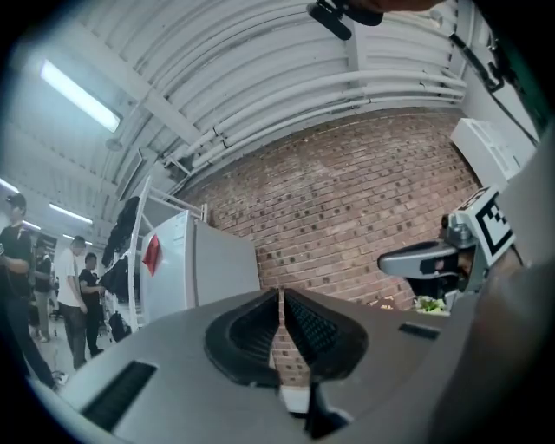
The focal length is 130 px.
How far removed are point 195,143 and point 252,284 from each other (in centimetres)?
142.1

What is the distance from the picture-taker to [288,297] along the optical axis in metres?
0.097

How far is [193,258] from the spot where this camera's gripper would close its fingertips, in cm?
47.2

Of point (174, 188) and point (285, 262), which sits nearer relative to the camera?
point (285, 262)

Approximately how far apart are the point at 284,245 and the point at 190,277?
2.089ft

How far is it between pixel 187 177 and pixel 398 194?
2.179 metres

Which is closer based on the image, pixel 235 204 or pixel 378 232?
pixel 378 232

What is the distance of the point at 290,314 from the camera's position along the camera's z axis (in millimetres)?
94

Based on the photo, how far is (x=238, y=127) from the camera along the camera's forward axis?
1113mm

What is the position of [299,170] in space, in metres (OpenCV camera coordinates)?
(0.175, -0.447, 1.061)

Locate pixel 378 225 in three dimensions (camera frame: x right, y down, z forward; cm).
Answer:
(64.6, 2.1, 72.9)

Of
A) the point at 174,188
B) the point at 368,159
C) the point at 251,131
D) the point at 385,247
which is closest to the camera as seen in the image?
the point at 385,247

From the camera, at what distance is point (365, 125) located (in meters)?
0.964

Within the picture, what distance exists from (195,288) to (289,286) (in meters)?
0.596

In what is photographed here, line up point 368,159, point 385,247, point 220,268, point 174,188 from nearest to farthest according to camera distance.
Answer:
point 220,268
point 385,247
point 368,159
point 174,188

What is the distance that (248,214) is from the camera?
43.83 inches

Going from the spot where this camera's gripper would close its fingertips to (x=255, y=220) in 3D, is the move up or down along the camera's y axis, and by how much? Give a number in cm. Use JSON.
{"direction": "up", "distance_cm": 7.0}

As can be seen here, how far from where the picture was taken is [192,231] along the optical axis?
45.6 cm

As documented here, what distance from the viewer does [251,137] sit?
44.93 inches

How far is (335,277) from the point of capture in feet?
2.435

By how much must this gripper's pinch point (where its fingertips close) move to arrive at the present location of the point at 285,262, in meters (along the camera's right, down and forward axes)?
(0.038, 0.222, 0.771)

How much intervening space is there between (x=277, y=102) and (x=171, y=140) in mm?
1444

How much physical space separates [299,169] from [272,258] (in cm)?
76.5

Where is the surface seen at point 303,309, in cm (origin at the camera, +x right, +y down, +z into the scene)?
(1.6, 5.9, 7.8)

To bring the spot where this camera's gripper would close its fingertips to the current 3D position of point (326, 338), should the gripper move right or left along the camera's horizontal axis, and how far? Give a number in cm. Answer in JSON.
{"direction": "right", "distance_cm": 1.7}

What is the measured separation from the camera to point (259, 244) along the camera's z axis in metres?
0.993

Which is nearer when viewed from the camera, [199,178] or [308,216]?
[308,216]
